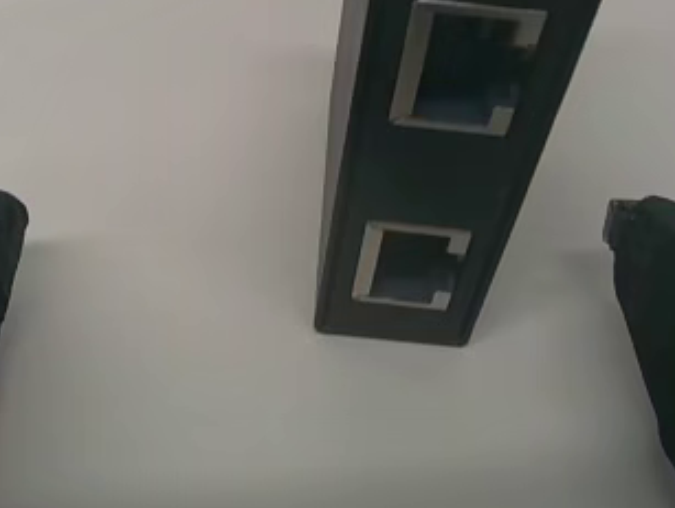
Q: Which one is more distant from the lens: the small black box near x=454, y=40 or the point at x=286, y=179?
A: the point at x=286, y=179
Q: What's the camera's distance to the point at x=506, y=443?
A: 10.3 centimetres
Q: Report the point-to-point distance between the point at x=286, y=179 and the small black box near x=454, y=40.
A: 5.0 centimetres
Q: From where the camera stands, is the point at x=227, y=185 or the point at x=333, y=218 closer?
A: the point at x=333, y=218
Q: Is distance camera to the point at x=601, y=473 smaller than 20 centimetres? Reply YES or NO.
A: YES
Q: depth of the point at x=306, y=394
A: 10.3 centimetres
Q: What's the distance to the point at x=489, y=467 from the camera position?
A: 10.2 centimetres
